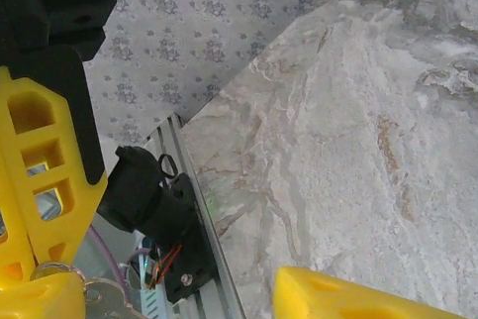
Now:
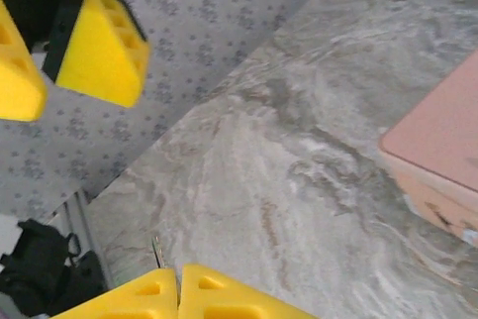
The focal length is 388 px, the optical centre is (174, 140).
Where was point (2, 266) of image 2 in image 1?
moved
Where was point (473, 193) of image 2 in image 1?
out of view
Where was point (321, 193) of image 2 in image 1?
[462, 107]
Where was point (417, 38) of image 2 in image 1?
out of view
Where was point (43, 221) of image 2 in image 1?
[138, 145]
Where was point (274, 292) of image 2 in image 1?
[391, 222]
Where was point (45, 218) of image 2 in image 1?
[139, 142]
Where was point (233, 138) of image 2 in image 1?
[343, 49]
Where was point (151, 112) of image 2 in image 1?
[247, 29]
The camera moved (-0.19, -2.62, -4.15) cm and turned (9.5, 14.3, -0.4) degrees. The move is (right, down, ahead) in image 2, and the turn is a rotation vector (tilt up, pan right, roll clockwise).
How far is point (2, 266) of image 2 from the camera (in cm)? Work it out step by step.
Match in image 1: it moved, so can't triangulate
Depth by eye ~ 42.0 cm
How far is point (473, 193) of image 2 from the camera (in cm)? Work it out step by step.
Match in image 1: out of view, so can't triangulate
Depth by eye ~ 24.0 cm
